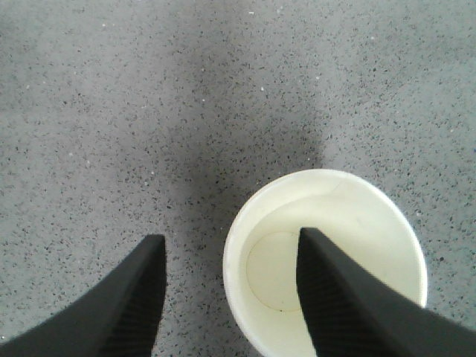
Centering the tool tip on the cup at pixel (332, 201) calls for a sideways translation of 5.5 cm right.
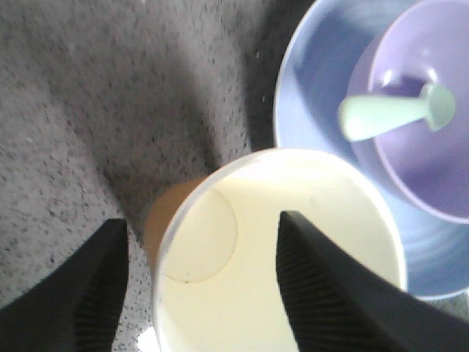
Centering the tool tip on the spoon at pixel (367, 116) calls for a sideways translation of 8.0 cm right.
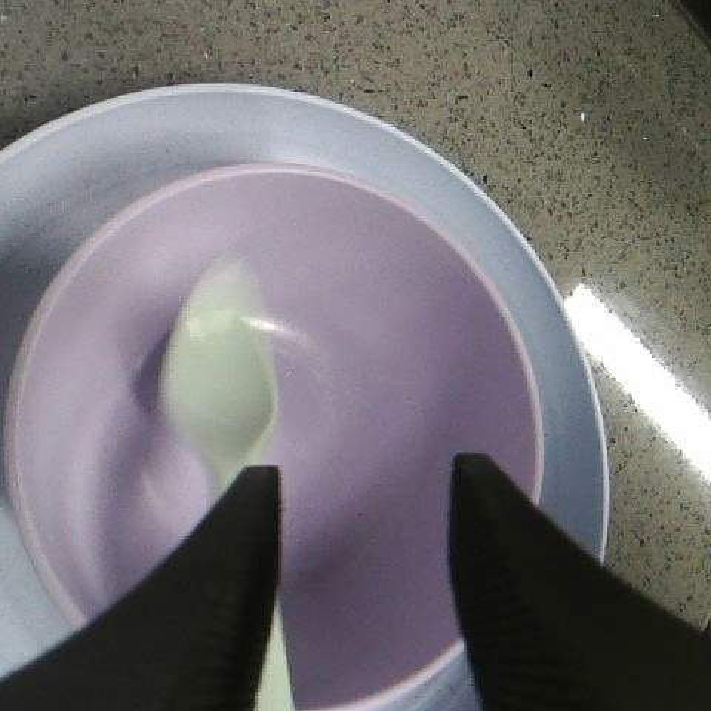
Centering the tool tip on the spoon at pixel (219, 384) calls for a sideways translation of 4.4 cm left.
